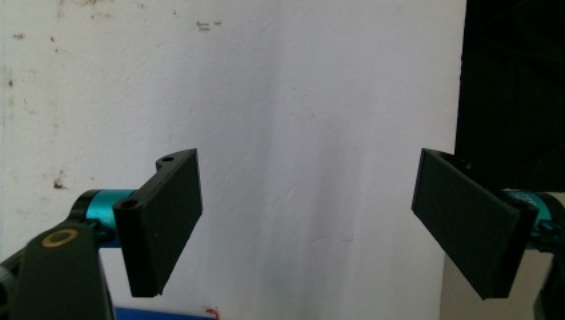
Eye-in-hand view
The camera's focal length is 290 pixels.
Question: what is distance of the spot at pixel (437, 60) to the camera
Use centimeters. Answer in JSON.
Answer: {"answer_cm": 17.8}

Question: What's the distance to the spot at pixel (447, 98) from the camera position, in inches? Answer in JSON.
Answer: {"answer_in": 7.0}

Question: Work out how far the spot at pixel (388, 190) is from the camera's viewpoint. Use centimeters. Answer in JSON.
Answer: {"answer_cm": 18.2}

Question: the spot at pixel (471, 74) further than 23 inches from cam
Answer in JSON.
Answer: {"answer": false}

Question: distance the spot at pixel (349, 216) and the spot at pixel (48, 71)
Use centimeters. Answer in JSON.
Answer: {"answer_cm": 22.2}

